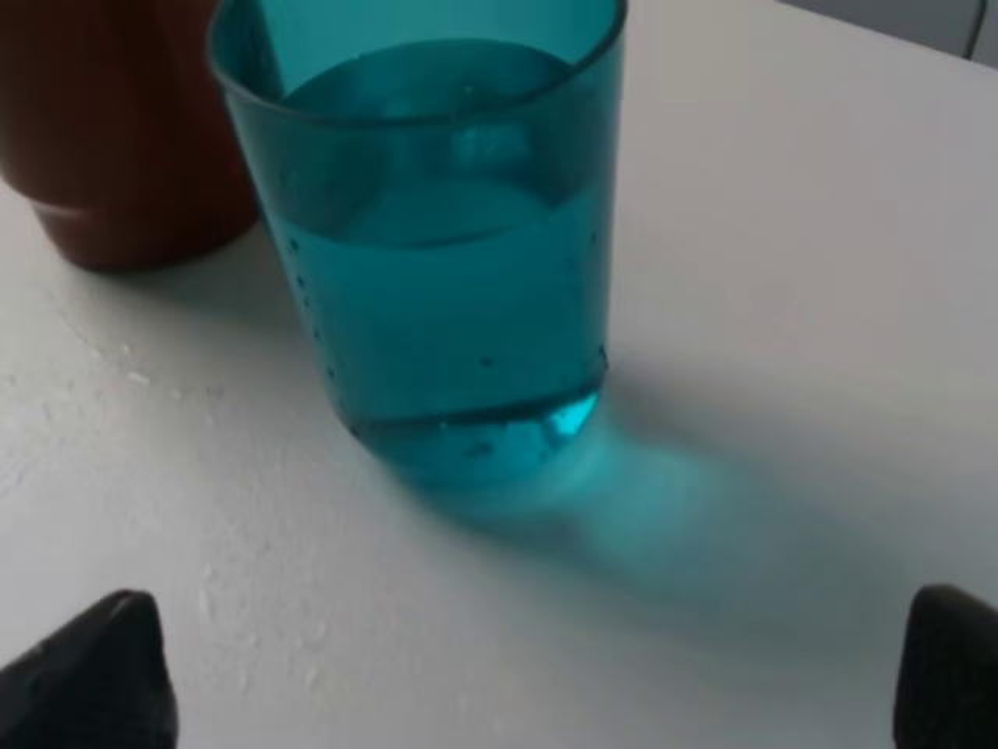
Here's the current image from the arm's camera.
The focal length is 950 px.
How far do I need to slide sideways to line up with the red cup at 109,139? Roughly is fine. Write numbers in words.

Left: four inches.

Robot, how far forward along the gripper's pointing direction is the red cup at 109,139 from your fingertips? Roughly is fine. Write numbers in words.

Six inches.

